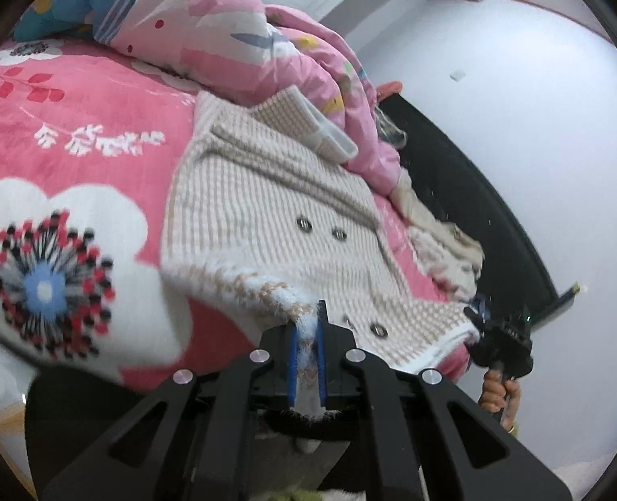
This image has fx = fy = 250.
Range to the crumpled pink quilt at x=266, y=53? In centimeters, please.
41.5 centimeters

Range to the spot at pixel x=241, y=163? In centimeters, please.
33.8 centimeters

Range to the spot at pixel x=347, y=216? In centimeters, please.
48.3 centimeters

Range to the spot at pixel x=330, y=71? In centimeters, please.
56.0 centimeters

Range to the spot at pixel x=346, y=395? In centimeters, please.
6.8 centimeters

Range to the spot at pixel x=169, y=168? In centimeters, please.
25.9 centimeters

